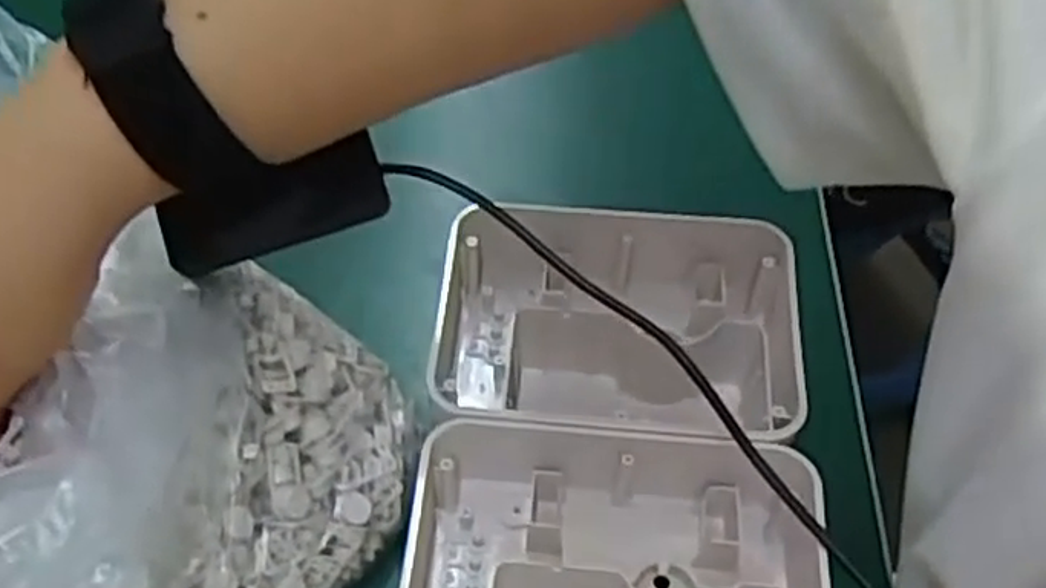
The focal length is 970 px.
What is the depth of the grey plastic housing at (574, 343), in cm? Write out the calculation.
Endpoints: (438, 306), (800, 338)
Physical span ≈ 13.5 cm
Span in the image = sqrt((800 - 438)^2 + (338 - 306)^2) = 363 px
Distance from the camera = focal length * physical span / span in the image = 970 * 13.5 / 363 = 36.1 cm
